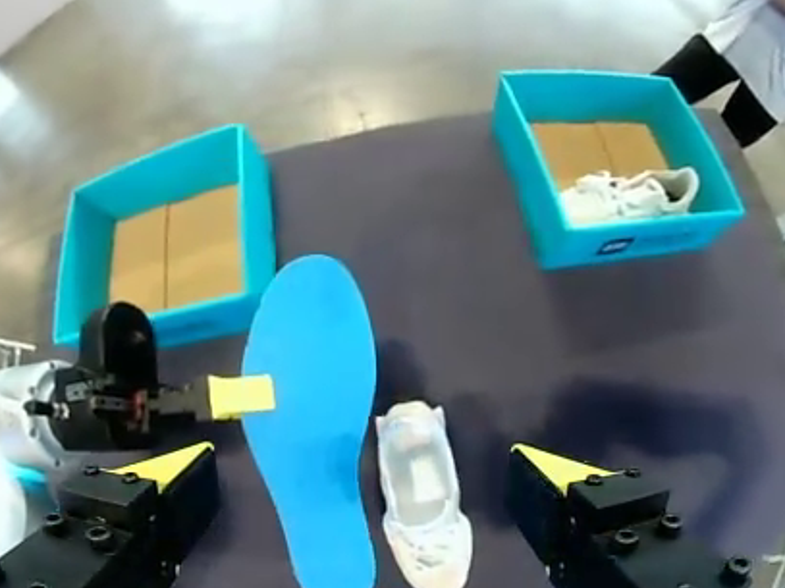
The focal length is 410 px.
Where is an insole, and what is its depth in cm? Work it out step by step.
Position in the image: (309, 340)
Edges: (245, 430), (365, 430)
Span in pixels = 365 - 245 = 120 px
True span: about 7.7 cm
Depth = focal length * true span / span in pixels = 410 * 7.7 / 120 = 26.3 cm
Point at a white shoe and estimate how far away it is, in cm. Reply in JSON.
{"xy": [429, 534], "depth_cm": 41.8}
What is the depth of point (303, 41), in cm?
193.6
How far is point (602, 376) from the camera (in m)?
0.53
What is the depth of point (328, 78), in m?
1.82
